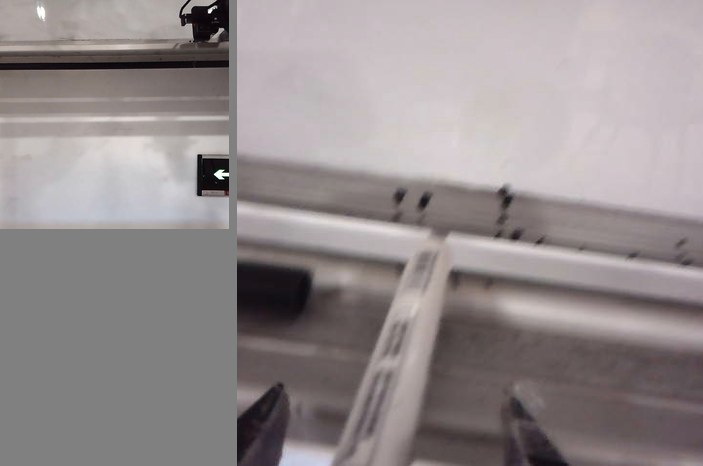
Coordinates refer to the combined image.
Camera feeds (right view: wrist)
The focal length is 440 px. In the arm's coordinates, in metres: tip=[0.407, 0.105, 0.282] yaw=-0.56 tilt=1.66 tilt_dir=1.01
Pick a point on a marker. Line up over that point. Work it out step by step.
Marker: at (401, 360)
Where the gripper would land: (393, 403)
Error right in the image ≈ 0.001 m
Error up in the image ≈ 0.012 m
Image right, in the arm's axes = (cos(yaw), sin(yaw)) = (cos(-0.56), sin(-0.56)) = (0.847, -0.531)
Image up, in the arm's axes = (-sin(yaw), cos(yaw)) = (0.531, 0.847)
Move = error right × image right + error up × image up = 0.001 × (0.847, -0.531) + 0.012 × (0.531, 0.847) = (0.007, 0.010) m
Target = tip + move = (0.407, 0.105) + (0.007, 0.010) = (0.414, 0.115) m
Length of the move = √(0.007² + 0.010²) = 0.012 m
Lined up before moving (within 0.02 m)? 0.012 < 0.02, so yes
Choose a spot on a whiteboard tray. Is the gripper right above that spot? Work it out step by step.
Whiteboard tray: at (623, 321)
Where the gripper would land: (393, 403)
Error right in the image ≈ 0.074 m
Error up in the image ≈ 0.058 m
Image right, in the arm's axes = (cos(yaw), sin(yaw)) = (cos(-0.56), sin(-0.56)) = (0.847, -0.531)
Image up, in the arm's axes = (-sin(yaw), cos(yaw)) = (0.531, 0.847)
Move = error right × image right + error up × image up = 0.074 × (0.847, -0.531) + 0.058 × (0.531, 0.847) = (0.093, 0.010) m
Target = tip + move = (0.407, 0.105) + (0.093, 0.010) = (0.500, 0.115) m
Length of the move = √(0.093² + 0.010²) = 0.094 m
Lined up (within 0.02 m)? 0.094 ≥ 0.02, so no
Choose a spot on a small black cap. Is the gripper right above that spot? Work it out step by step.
Small black cap: at (255, 283)
Where the gripper would land: (393, 403)
Error right in the image ≈ -0.051 m
Error up in the image ≈ 0.051 m
Image right, in the arm's axes = (cos(yaw), sin(yaw)) = (cos(-0.56), sin(-0.56)) = (0.847, -0.531)
Image up, in the arm's axes = (-sin(yaw), cos(yaw)) = (0.531, 0.847)
Move = error right × image right + error up × image up = -0.051 × (0.847, -0.531) + 0.051 × (0.531, 0.847) = (-0.016, 0.070) m
Target = tip + move = (0.407, 0.105) + (-0.016, 0.070) = (0.391, 0.175) m
Length of the move = √((-0.016)² + 0.070²) = 0.072 m
Lined up (within 0.02 m)? 0.072 ≥ 0.02, so no
